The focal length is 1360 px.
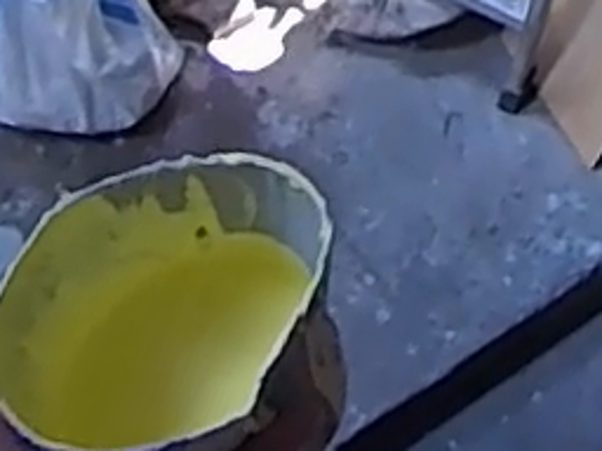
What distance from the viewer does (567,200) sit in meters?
2.498

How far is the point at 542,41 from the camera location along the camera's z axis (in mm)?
2530

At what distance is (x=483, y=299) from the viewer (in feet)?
7.959

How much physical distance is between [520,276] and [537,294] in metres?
0.047

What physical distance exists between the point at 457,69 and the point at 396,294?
1.514ft

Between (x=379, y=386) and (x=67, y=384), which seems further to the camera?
(x=379, y=386)

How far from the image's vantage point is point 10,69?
2.265 metres

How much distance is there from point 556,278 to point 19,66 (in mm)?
1009

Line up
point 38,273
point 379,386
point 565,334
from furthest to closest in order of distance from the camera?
point 565,334 → point 379,386 → point 38,273

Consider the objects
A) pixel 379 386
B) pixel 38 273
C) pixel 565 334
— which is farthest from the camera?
pixel 565 334

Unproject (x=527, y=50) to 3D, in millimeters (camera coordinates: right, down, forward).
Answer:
(418, -323, 2513)

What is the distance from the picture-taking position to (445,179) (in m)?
2.489

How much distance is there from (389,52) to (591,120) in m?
0.390

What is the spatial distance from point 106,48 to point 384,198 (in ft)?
1.928

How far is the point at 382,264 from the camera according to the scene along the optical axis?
2.427 meters

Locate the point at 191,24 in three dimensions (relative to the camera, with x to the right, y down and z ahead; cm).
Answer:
(-20.7, -38.1, 257.2)

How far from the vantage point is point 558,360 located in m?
2.597

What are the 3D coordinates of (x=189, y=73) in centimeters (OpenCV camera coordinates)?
(-20.8, -28.2, 252.6)

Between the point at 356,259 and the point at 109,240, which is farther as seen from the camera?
the point at 356,259

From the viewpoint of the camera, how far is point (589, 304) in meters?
2.558

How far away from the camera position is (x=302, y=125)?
251.5 cm

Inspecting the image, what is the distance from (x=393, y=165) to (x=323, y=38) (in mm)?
277

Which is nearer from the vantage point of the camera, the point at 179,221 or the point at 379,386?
the point at 179,221
